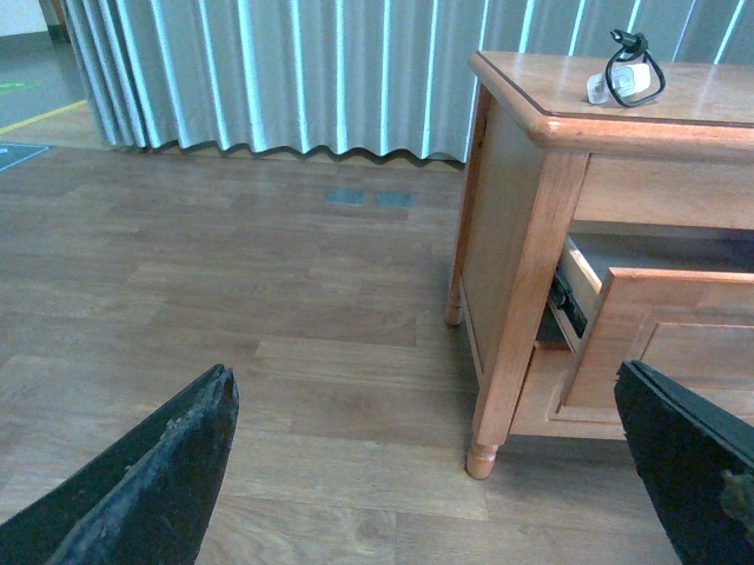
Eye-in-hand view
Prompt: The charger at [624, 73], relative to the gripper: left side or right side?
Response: Right

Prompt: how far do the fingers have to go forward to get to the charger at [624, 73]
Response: About 13.6 in

